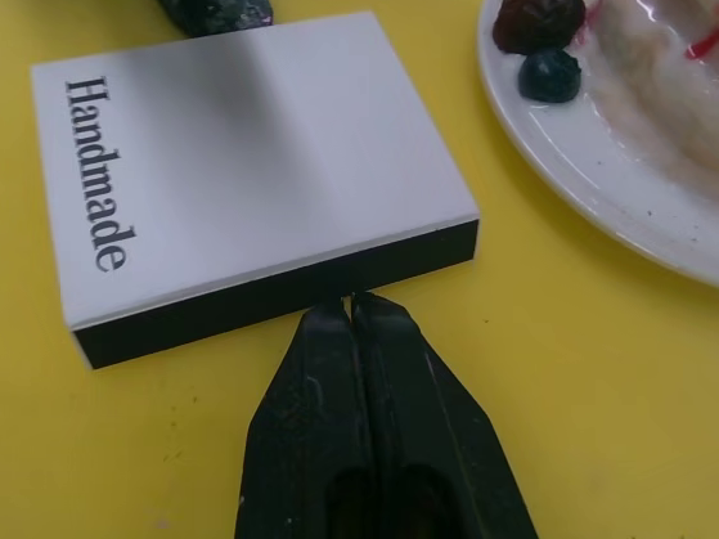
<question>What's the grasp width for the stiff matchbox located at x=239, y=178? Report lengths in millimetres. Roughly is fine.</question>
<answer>83 mm</answer>
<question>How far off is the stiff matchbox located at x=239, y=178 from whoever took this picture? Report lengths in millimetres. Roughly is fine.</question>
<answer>102 mm</answer>
